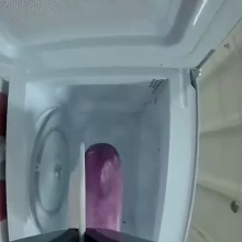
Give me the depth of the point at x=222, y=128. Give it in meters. Its depth is about 4.152 m.
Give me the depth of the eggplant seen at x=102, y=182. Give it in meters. Its depth is about 0.142 m.
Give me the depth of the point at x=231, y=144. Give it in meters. Its depth is about 3.714 m.
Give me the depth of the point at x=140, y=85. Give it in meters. Its depth is about 0.231 m.
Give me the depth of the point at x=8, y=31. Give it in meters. Its depth is about 0.129 m.
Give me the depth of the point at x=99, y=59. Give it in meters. Its depth is about 0.174 m.
